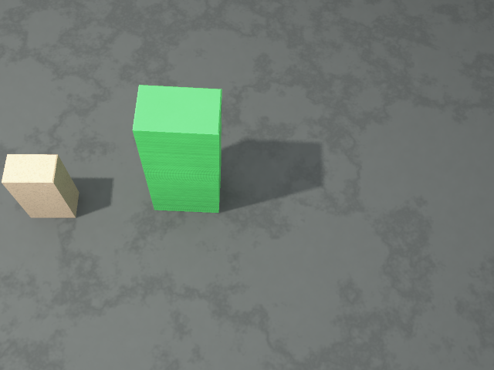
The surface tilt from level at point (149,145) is 90 deg.
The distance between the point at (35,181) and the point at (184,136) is 0.128 meters.
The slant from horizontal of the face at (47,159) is 1 deg.
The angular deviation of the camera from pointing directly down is 26 deg.
